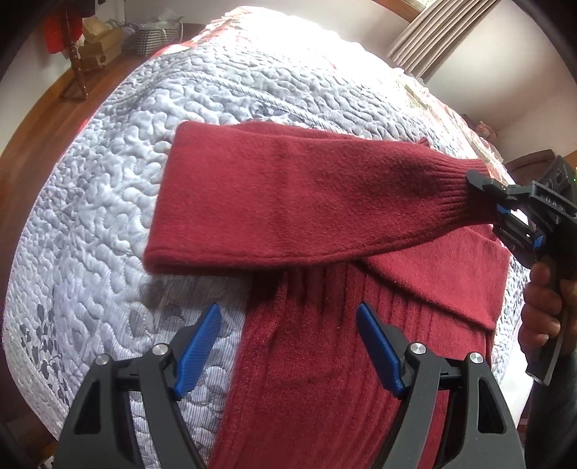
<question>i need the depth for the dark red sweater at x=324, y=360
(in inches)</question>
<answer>Close to 7.3 in.</answer>
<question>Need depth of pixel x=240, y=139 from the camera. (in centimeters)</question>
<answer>It's 16.2 cm away.</answer>
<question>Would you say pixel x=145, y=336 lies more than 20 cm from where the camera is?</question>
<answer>No</answer>
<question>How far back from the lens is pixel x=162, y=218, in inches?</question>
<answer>It's 5.0 in away.</answer>
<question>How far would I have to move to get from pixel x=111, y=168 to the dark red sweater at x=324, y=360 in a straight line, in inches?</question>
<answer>They're about 11.9 in apart.</answer>
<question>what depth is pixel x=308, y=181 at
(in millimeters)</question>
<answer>151 mm or so.</answer>
